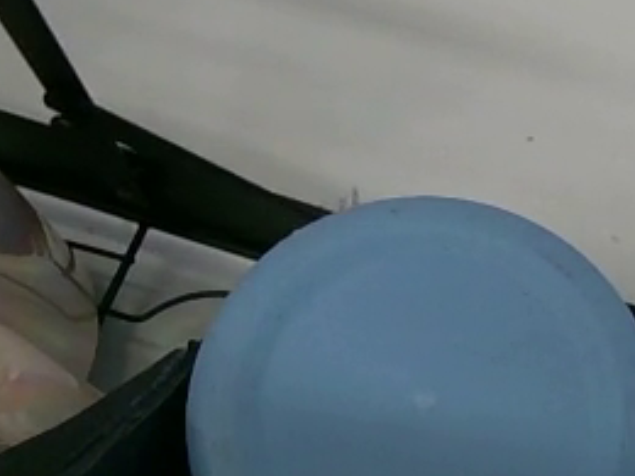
Tell me the distance from the viewpoint to the point at (409, 440). 11.6 centimeters
Distance from the point at (580, 174) to the point at (409, 440)? 24.2 centimeters
How far away from the viewer does the point at (189, 367) sit? 13.9 centimeters
